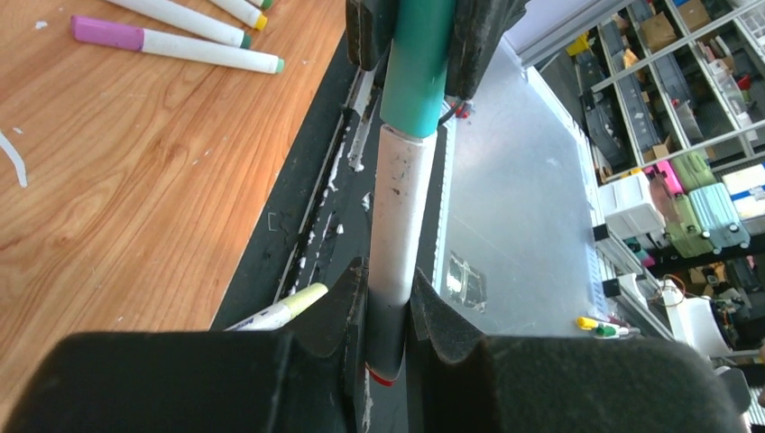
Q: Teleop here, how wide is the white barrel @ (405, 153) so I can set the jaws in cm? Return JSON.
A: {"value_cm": 1.2}
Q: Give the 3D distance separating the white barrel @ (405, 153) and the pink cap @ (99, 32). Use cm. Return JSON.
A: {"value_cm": 21.1}
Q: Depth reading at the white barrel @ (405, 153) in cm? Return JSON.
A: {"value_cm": 8.2}
